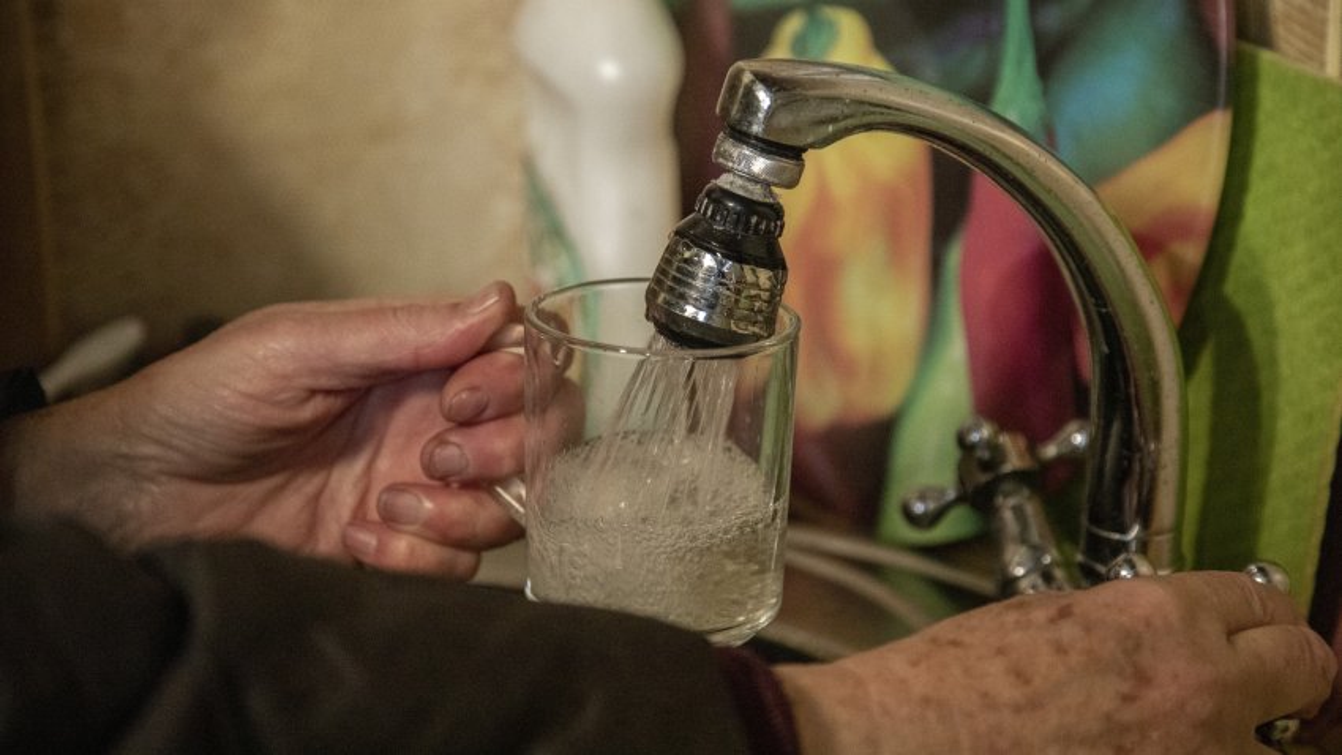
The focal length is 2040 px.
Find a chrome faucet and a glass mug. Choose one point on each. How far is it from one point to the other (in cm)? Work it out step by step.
Chrome faucet: at (1064, 207), depth ≈ 57.5 cm
Glass mug: at (654, 463), depth ≈ 59.3 cm
Offset across the image ≈ 13.7 cm
Depth offset = 59.3 - 57.5 = 1.8 cm
Straight-line distance = √(offset across the image² + depth offset²) = √(13.7² + 1.8²) = 13.8 cm
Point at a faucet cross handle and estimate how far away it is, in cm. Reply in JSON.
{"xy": [1006, 499], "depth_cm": 68.1}
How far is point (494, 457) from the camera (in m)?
0.692
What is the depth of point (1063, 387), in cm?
71.2
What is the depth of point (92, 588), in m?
0.449
